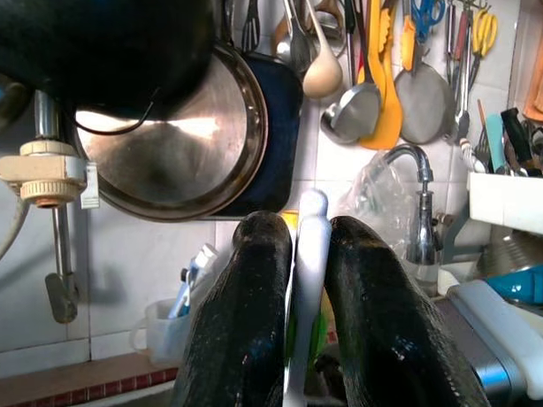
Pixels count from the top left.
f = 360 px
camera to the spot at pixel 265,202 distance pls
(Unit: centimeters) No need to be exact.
Its depth is about 59 centimeters.

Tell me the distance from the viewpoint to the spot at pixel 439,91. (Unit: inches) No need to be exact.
30 inches or so.

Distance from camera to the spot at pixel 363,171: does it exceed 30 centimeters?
yes

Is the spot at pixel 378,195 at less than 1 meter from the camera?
yes

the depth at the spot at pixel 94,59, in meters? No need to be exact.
Around 0.34 meters.

